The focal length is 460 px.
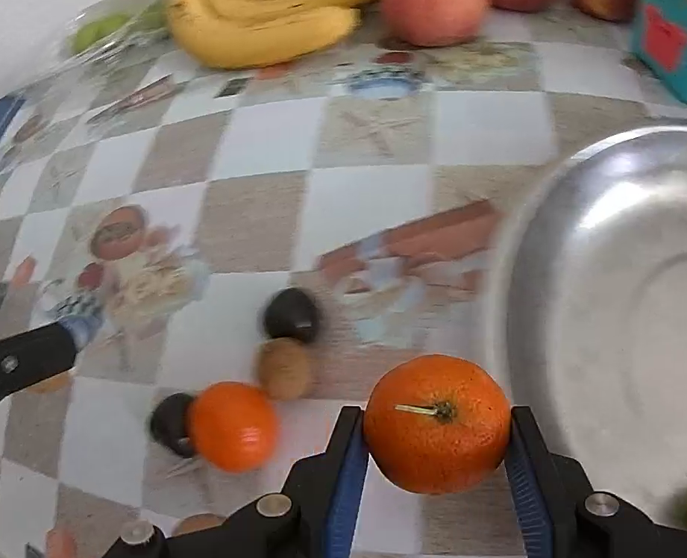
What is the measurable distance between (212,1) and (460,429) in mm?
374

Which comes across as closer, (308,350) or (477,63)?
(308,350)

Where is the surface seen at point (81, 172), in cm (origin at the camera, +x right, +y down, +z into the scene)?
(-21.4, -8.5, 31.9)

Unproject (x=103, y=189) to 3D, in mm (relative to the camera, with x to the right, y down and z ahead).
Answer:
(-179, -66, 299)

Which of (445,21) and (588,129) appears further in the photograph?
(445,21)

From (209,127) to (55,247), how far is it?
14.3 centimetres

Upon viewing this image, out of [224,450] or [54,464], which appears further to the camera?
[54,464]

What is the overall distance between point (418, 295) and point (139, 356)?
0.489 feet

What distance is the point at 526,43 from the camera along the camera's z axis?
269 millimetres

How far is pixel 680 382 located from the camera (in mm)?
151

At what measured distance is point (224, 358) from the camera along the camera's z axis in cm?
21.1

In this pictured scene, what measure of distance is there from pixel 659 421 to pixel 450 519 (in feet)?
0.31

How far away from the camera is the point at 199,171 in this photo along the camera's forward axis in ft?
0.90

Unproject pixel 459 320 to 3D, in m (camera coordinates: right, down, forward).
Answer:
(0.049, 0.018, 0.190)

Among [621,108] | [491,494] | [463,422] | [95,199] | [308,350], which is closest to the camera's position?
[463,422]

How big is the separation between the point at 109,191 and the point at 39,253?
0.08 meters

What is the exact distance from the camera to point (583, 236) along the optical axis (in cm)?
18.7

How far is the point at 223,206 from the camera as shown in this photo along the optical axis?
0.26 metres

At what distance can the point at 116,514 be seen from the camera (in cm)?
18.7

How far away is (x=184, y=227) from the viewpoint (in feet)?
0.84

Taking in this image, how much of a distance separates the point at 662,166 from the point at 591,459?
147 mm

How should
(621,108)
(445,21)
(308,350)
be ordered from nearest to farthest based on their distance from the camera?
(308,350), (621,108), (445,21)

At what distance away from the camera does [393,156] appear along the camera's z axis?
0.24 meters
